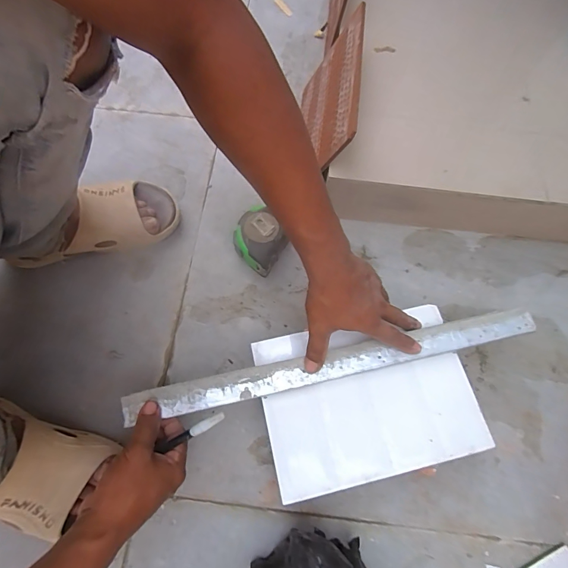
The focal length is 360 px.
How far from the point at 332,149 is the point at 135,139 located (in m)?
0.36

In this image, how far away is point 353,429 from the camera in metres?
0.42

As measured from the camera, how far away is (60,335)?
52.1 cm

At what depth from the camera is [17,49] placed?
21.8cm

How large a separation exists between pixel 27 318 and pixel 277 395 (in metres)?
0.39

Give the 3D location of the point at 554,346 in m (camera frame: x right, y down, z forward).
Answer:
(0.384, 0.088, 0.517)

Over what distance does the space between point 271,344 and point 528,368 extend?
1.180ft

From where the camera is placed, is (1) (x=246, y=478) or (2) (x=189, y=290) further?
(2) (x=189, y=290)

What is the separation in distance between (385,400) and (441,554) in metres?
0.19

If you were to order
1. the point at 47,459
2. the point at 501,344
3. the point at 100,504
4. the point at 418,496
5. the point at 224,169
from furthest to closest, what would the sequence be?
the point at 224,169 > the point at 501,344 > the point at 418,496 > the point at 47,459 > the point at 100,504

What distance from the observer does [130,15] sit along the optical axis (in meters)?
0.21

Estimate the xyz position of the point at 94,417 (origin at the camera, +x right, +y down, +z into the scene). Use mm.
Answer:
(-247, 174, 476)

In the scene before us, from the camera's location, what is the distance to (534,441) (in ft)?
1.54

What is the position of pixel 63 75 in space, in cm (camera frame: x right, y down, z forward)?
(-15.1, -14.2, 24.8)

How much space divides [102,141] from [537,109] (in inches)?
27.96

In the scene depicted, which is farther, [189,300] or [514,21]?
[514,21]

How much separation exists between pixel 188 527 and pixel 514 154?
2.156 ft

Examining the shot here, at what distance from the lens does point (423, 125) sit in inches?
21.55

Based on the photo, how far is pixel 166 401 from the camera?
0.41 m

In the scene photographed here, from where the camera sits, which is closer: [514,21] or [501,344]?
[501,344]

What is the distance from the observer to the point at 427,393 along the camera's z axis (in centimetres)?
43.6

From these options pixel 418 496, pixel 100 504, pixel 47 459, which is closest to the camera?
pixel 100 504

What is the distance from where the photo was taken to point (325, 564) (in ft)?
1.12
